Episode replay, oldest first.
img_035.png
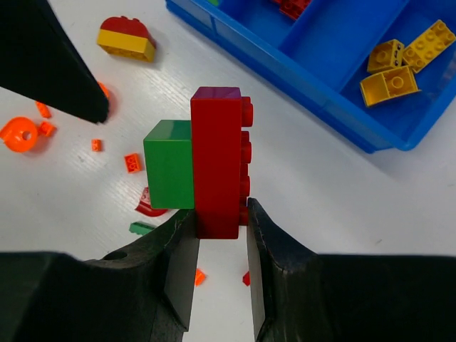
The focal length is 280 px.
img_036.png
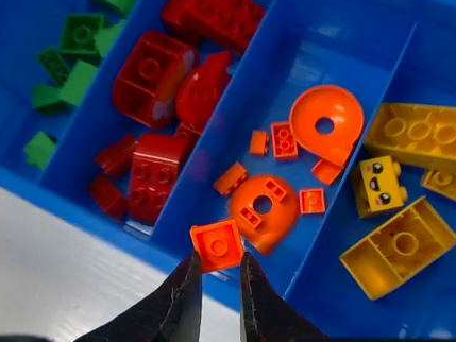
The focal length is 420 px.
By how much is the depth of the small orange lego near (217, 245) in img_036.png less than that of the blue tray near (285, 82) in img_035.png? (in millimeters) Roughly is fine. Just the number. 198
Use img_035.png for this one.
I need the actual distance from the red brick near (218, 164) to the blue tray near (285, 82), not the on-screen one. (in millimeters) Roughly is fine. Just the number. 264
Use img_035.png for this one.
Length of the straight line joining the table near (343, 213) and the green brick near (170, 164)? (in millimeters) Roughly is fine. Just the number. 303
